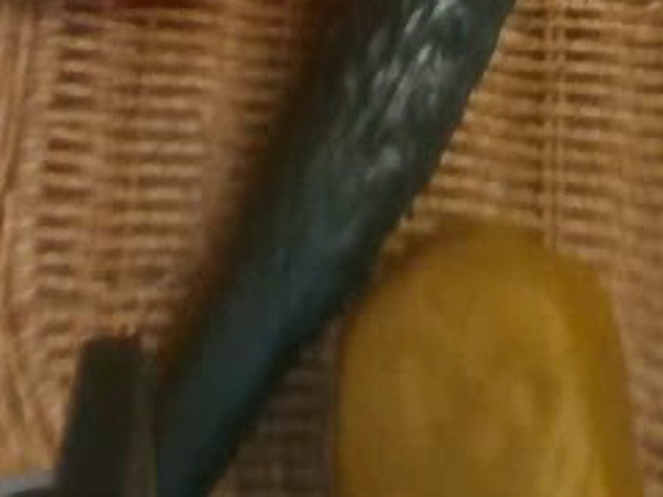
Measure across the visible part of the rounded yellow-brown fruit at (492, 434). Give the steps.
True size ≈ 5.2 cm
Opposite edges: (337, 453), (628, 418)
Apparent size = √((628 − 337)² + (453 − 418)²) = 293 px
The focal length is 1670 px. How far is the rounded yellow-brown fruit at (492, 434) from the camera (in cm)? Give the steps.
Depth = focal length × true size / apparent size = 1670 × 5.2 / 293 = 29.6 cm
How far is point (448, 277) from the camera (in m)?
0.31
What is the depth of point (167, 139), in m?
0.37
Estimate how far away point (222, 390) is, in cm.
32.4
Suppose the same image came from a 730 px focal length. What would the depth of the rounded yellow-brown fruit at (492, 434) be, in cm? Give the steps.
Depth = focal length × true size / apparent size = 730 × 5.2 / 293 = 13.0 cm
